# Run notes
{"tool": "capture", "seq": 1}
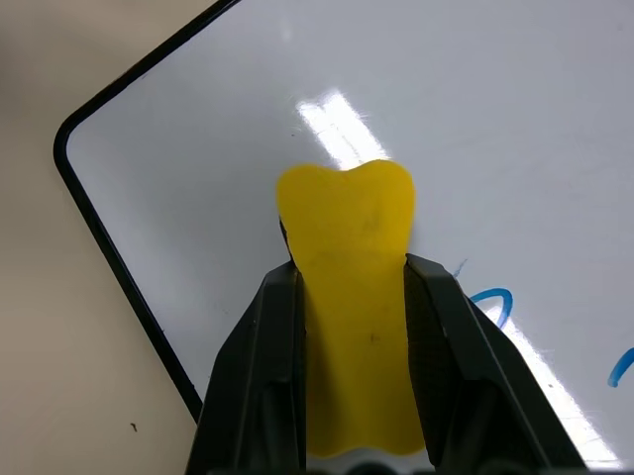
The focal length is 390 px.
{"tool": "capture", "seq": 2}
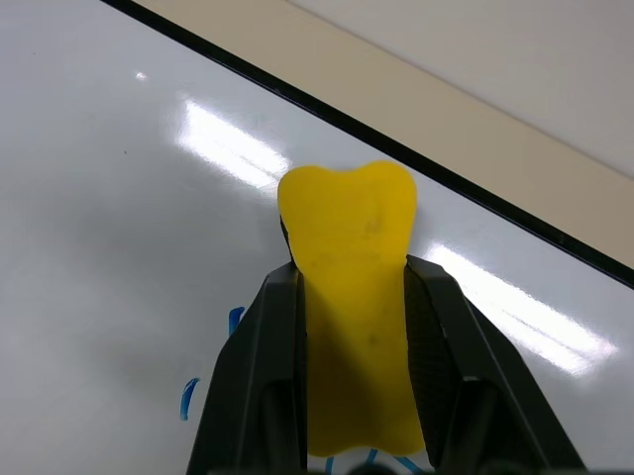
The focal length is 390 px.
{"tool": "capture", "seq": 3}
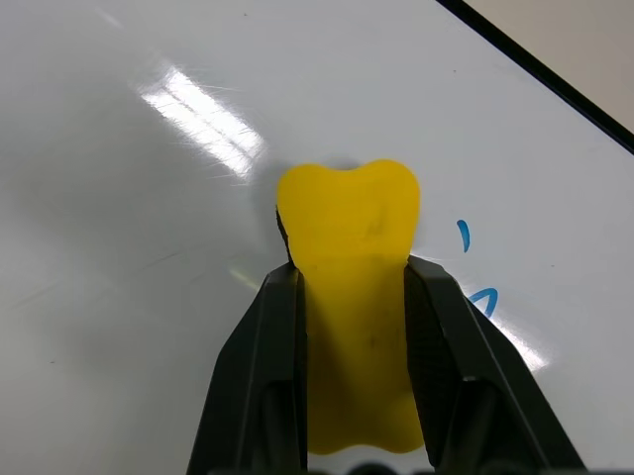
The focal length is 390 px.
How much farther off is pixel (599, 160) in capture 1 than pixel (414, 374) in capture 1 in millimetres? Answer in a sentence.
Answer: Pixel (599, 160) in capture 1 is 29 mm farther back.
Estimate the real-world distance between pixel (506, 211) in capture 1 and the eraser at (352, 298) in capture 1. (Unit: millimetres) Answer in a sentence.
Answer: That's roughly 56 mm.
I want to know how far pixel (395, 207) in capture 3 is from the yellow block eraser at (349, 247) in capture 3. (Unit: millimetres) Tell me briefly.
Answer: Approximately 16 mm.
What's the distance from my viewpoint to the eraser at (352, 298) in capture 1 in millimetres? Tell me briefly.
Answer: Close to 91 mm.
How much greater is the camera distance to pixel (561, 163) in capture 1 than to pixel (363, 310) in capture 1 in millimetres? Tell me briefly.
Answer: 22 mm farther.
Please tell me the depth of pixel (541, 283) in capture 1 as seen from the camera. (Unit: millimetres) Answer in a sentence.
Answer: It's about 108 mm away.
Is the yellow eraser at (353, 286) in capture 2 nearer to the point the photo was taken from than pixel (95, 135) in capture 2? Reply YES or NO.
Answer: YES
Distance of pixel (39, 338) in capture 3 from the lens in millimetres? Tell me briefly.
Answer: 99 mm from the camera.
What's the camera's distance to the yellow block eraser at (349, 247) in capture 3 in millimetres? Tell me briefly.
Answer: Maybe 90 mm.
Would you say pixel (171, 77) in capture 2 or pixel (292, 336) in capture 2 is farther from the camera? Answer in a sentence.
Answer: Pixel (171, 77) in capture 2 is the farther one.
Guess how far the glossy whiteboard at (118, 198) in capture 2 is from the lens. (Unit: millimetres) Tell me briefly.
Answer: Approximately 117 mm.
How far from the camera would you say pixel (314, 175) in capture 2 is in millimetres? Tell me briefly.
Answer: Somewhere near 97 mm.
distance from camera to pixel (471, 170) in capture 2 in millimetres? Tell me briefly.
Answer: 112 mm or so.
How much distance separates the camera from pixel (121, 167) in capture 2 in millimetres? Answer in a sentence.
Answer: It's roughly 118 mm from the lens.
